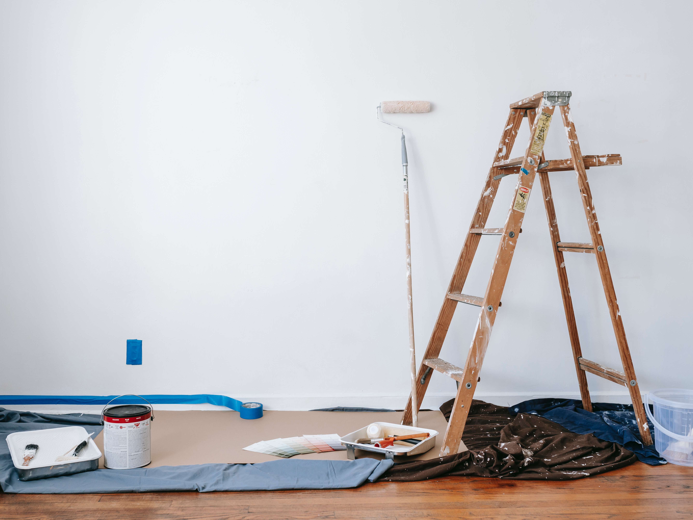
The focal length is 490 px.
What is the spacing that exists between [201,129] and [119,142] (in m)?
0.40

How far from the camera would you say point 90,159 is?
7.83 ft

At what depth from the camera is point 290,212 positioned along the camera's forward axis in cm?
242

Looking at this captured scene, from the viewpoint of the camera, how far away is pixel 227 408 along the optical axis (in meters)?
2.43

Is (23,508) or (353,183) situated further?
(353,183)

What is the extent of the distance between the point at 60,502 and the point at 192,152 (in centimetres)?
156

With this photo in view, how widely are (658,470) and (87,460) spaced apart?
203 centimetres

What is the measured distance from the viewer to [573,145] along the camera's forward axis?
1.97m

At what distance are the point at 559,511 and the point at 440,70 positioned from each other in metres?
1.93

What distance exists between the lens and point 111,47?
7.75 feet

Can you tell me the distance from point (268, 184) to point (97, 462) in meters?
1.38

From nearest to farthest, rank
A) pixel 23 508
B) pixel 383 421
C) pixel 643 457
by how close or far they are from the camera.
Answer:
1. pixel 23 508
2. pixel 643 457
3. pixel 383 421

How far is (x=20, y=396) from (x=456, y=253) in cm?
226

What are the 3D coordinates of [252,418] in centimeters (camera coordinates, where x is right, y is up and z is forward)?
(-44, -75, 230)

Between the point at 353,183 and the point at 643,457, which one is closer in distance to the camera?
the point at 643,457

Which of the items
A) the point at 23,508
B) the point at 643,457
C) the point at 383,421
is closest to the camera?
the point at 23,508

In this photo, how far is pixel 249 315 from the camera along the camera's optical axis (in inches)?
95.8

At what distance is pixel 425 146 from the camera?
2424mm

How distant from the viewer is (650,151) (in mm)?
2464

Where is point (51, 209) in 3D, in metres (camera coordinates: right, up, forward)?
(-1.45, 0.25, 2.39)

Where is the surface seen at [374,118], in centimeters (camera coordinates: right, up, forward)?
(14, 69, 240)

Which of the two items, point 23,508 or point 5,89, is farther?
point 5,89

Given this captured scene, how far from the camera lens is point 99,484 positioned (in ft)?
5.23
